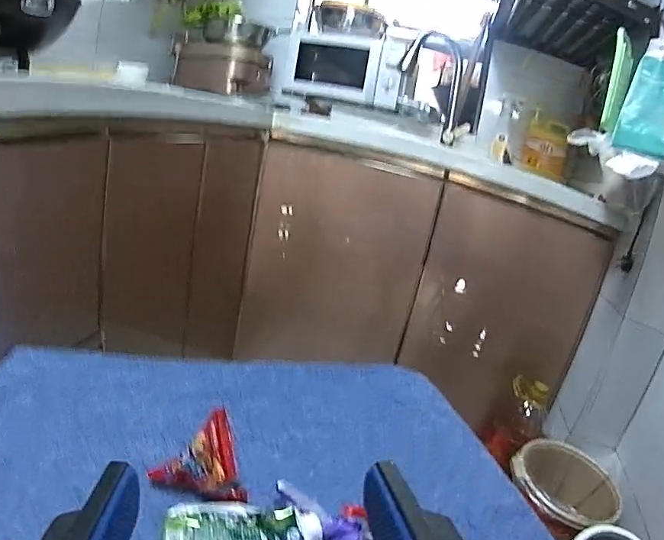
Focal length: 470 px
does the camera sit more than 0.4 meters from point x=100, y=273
yep
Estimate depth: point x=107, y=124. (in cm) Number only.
57.5
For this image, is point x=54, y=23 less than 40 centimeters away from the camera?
nope
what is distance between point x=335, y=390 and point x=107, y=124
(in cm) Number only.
47.4
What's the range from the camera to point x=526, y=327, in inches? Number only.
44.0
